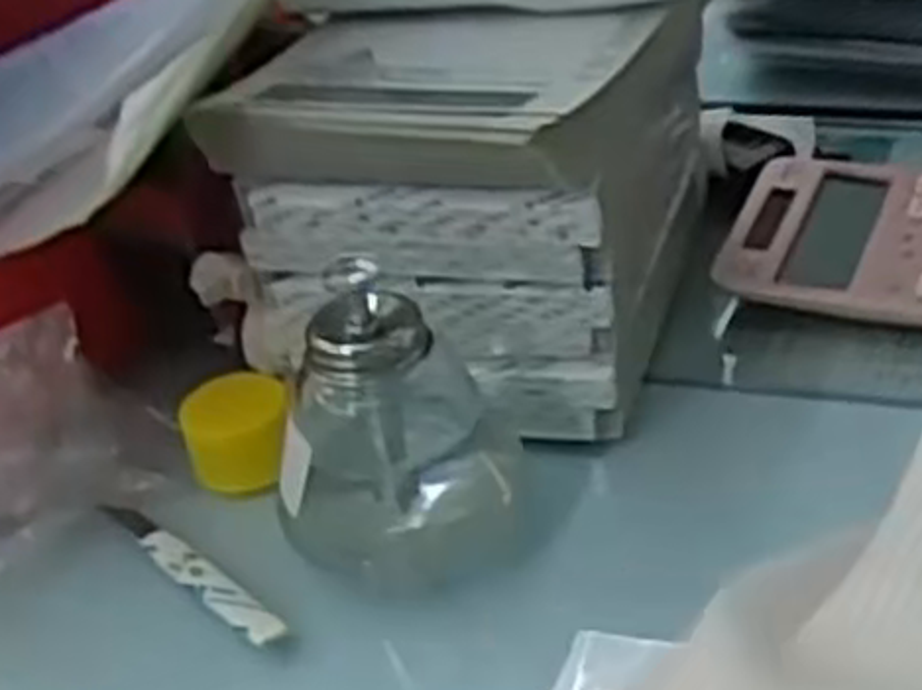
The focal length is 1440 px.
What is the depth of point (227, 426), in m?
0.514
